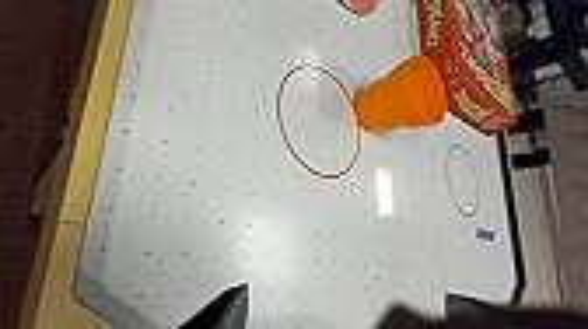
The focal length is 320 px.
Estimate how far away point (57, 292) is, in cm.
17.6
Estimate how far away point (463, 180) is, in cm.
56.1
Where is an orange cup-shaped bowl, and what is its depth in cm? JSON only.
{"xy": [404, 92], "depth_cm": 32.7}
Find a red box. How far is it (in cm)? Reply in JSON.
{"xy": [467, 61], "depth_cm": 52.2}
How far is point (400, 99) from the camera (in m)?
0.332
